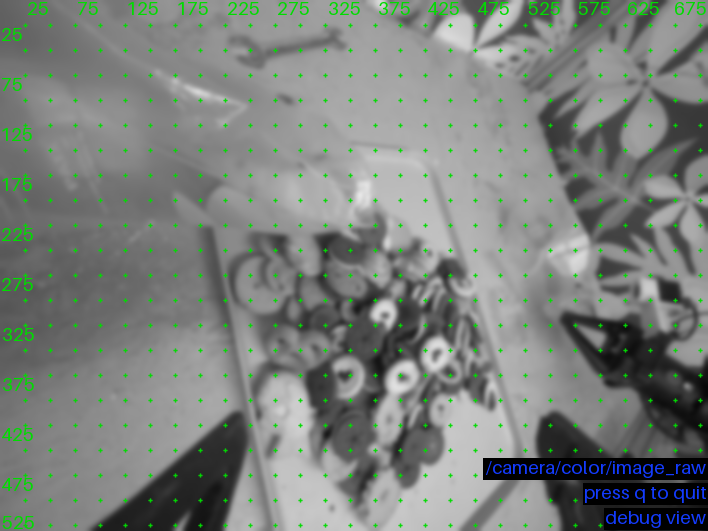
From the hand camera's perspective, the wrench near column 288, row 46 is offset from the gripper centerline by 138 mm up.
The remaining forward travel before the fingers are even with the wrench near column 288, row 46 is 323 mm.
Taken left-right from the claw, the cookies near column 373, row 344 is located 17 mm to the left.
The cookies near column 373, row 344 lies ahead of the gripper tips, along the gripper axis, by 122 mm.
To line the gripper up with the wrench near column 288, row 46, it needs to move 116 mm to the left.
